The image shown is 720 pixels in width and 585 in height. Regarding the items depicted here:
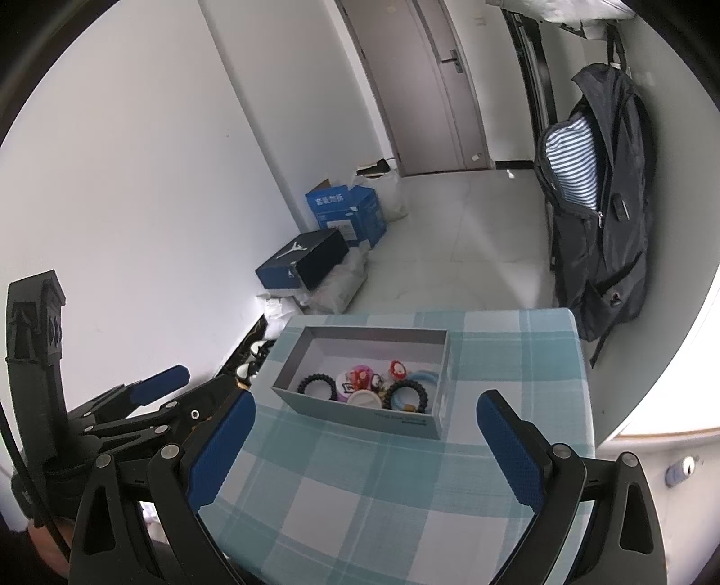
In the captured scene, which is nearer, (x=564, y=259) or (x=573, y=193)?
(x=573, y=193)

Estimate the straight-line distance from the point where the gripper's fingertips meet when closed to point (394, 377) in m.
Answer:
0.182

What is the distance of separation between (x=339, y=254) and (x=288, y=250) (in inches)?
9.15

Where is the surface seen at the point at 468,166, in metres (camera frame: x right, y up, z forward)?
(0.868, 1.248, 2.035)

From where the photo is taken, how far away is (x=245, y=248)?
42.90 inches

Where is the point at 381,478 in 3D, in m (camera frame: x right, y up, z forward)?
(0.014, -0.166, 0.241)

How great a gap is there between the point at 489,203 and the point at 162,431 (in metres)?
1.783

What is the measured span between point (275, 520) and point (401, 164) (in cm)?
262.1

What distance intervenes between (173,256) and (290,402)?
847mm

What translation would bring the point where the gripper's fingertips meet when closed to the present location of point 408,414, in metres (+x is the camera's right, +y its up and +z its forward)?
(0.034, -0.051, 0.093)

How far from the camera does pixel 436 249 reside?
1280 mm

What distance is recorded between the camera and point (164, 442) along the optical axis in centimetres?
8.8

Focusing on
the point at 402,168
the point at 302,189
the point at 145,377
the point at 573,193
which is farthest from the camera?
the point at 402,168

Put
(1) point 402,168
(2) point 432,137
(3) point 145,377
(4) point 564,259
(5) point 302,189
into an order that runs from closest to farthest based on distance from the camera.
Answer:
1. (4) point 564,259
2. (3) point 145,377
3. (5) point 302,189
4. (2) point 432,137
5. (1) point 402,168

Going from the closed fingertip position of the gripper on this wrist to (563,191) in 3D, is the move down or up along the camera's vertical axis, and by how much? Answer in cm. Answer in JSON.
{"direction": "up", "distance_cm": 19.5}

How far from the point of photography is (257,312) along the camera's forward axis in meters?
1.167

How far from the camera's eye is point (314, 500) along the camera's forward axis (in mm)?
239

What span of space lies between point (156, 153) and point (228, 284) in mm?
622

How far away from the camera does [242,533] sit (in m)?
0.217

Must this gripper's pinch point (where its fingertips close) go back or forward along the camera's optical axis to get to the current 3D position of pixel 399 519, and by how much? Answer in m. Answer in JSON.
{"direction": "forward", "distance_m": 0.075}

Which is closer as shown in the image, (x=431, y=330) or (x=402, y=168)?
(x=431, y=330)

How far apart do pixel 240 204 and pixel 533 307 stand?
1219 mm

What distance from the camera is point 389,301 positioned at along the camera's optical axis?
110.3 cm

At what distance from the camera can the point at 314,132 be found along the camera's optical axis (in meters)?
1.395

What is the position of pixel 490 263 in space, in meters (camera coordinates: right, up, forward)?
(0.519, 0.202, 1.082)

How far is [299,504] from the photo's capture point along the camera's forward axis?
0.779 feet
